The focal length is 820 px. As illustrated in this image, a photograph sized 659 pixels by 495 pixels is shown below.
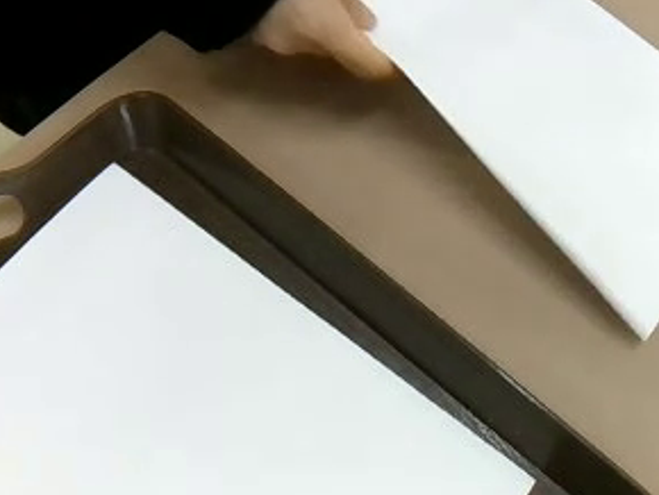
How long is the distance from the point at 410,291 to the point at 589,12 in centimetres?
28.8

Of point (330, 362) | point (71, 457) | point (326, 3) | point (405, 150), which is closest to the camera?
point (71, 457)

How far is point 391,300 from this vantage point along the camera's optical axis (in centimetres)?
42.5

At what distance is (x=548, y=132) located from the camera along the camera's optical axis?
0.514 metres

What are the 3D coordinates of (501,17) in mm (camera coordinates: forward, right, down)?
(558, 119, -164)

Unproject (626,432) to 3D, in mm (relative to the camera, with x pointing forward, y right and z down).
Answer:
(424, 163, 101)

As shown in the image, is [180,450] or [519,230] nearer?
[180,450]

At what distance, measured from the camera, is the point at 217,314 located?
17.02 inches

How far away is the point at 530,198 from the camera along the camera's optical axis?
0.486 m

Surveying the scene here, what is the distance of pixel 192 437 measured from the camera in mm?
401

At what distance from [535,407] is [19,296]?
280mm

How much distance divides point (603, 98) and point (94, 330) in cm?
35.9

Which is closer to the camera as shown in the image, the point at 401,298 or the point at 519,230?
the point at 401,298

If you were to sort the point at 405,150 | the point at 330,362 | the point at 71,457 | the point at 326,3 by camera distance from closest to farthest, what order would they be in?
the point at 71,457, the point at 330,362, the point at 326,3, the point at 405,150

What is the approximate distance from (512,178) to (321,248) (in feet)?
0.438

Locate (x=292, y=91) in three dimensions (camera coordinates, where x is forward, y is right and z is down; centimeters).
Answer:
(51.1, -2.4, -9.8)

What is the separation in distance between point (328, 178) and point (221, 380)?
0.457 ft

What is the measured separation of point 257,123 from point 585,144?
209 millimetres

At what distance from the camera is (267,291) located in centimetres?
44.0

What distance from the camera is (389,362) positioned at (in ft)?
1.398

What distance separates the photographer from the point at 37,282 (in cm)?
43.3

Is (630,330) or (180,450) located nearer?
(180,450)

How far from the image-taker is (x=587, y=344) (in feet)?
1.466
